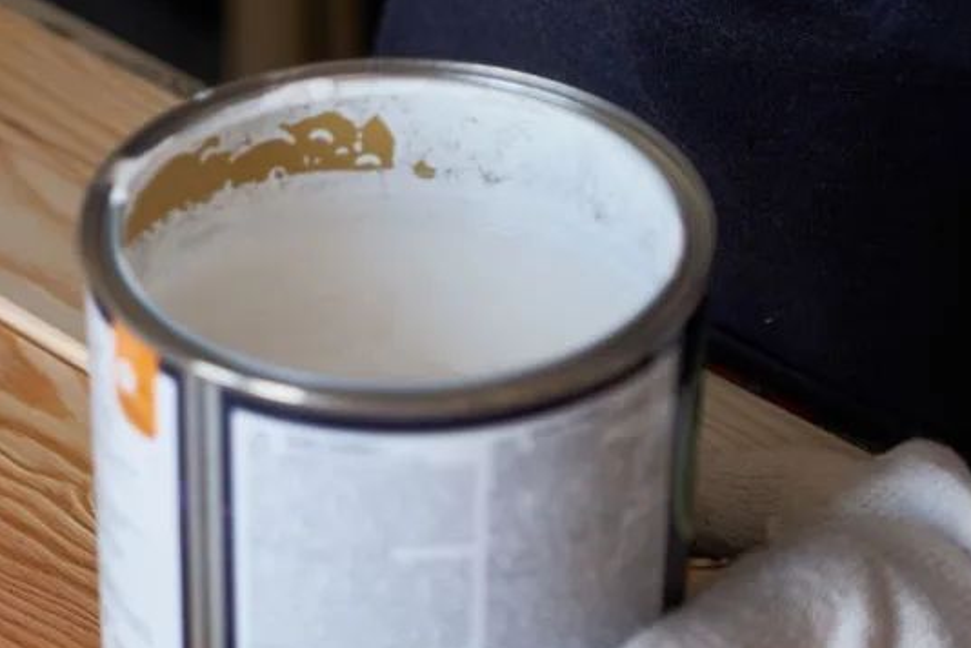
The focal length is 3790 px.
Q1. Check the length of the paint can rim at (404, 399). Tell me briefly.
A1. Around 10.1 cm, longest side.

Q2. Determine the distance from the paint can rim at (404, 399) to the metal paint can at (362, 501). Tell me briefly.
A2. My estimate is 2.1 cm.

